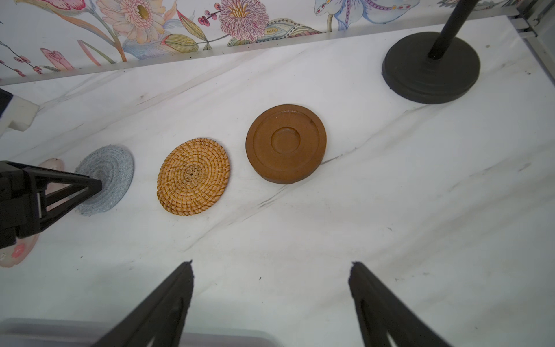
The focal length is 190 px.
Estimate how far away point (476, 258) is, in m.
0.186
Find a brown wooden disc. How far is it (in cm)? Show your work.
Pixel: (286, 136)
Edges: (250, 162), (323, 125)
Size in the image = sqrt((323 - 250)**2 + (162 - 125)**2) = 82 px
Actual size ~ 10.8 cm
Depth = focal length * actual size / size in the image = 190 * 10.8 / 82 = 25.0 cm
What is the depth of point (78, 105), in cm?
37.7
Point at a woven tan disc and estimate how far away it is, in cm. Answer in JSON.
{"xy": [193, 176], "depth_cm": 26.9}
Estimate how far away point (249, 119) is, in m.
0.297
